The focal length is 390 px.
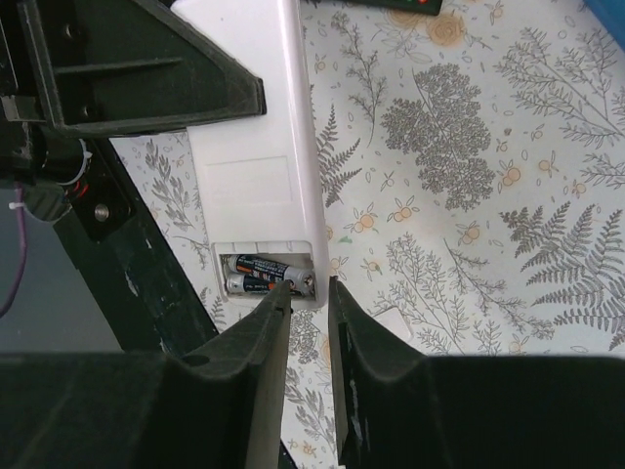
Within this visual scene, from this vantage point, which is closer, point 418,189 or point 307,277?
point 307,277

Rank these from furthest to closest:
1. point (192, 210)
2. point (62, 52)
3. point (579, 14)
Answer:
point (192, 210) > point (579, 14) > point (62, 52)

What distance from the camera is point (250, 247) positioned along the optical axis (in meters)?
0.167

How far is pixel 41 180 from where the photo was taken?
39.9 cm

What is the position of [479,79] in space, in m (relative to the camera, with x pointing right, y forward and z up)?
(0.144, 0.330, 0.138)

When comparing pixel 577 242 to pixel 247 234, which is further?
pixel 577 242

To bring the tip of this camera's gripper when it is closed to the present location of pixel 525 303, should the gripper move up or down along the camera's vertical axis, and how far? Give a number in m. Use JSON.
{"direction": "down", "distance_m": 0.036}

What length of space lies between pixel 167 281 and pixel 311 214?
32.3 centimetres

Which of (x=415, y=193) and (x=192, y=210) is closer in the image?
(x=415, y=193)

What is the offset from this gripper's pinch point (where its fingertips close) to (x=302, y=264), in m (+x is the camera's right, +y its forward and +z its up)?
(-0.003, 0.014, 0.008)

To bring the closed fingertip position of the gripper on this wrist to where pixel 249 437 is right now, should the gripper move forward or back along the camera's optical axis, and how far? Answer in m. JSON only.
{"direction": "back", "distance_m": 0.086}

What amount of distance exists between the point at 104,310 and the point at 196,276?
0.134 metres

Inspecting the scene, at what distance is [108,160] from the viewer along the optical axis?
43.9 centimetres

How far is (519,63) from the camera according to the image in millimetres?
321

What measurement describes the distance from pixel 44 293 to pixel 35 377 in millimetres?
545

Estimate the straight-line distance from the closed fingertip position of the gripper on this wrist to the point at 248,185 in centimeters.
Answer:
4.8

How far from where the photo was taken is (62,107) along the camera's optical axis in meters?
0.148

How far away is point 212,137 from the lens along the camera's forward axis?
0.156m

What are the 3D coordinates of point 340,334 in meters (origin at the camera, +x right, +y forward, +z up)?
(0.007, 0.096, -0.024)

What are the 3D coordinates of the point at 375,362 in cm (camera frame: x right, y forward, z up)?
(1.2, 7.1, -2.3)

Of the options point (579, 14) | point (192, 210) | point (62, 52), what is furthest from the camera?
point (192, 210)

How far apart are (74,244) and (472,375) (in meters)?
0.521

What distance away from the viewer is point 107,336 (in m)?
0.451

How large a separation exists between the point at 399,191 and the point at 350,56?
0.136 meters

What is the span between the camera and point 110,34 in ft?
0.484

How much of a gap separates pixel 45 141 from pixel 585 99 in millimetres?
498

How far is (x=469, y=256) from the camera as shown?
13.31 inches
